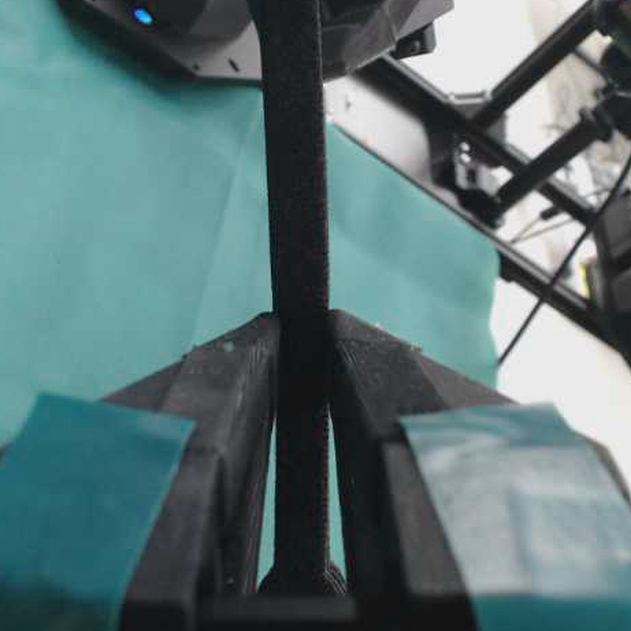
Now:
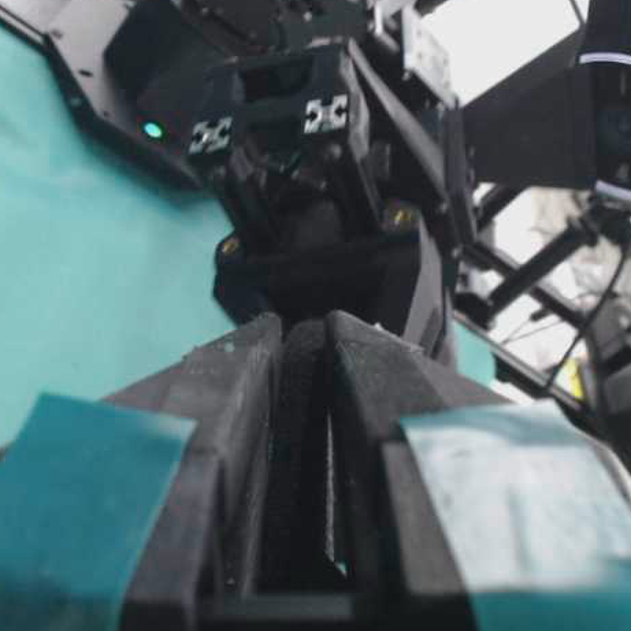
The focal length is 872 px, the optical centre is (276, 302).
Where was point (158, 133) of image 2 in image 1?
[147, 19]
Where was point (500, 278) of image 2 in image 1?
[509, 174]
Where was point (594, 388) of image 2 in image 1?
[602, 287]
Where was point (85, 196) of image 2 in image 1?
[73, 87]
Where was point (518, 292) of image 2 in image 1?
[527, 189]
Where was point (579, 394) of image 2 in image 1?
[586, 293]
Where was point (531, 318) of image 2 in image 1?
[541, 216]
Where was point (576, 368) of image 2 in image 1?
[585, 267]
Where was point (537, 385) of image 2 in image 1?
[541, 283]
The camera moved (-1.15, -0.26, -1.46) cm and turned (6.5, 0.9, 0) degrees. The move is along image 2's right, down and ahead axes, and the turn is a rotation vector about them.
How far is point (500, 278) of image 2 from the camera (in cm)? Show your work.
Match in image 1: (509, 174)
Lens distortion: small
With the camera's turn undone = (509, 174) rotated by (-6.5, -0.9, 0) degrees = (492, 274)
Shift in x = 492 - 500 = -8 px, too small to triangulate
Depth: about 112.8 cm
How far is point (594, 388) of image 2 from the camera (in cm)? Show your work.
Match in image 1: (602, 287)
Lens distortion: small
With the camera's turn undone = (602, 287) rotated by (-6.5, -0.9, 0) degrees = (588, 386)
Shift in x = 588 - 594 = -6 px, too small to triangulate
Depth: about 94.9 cm
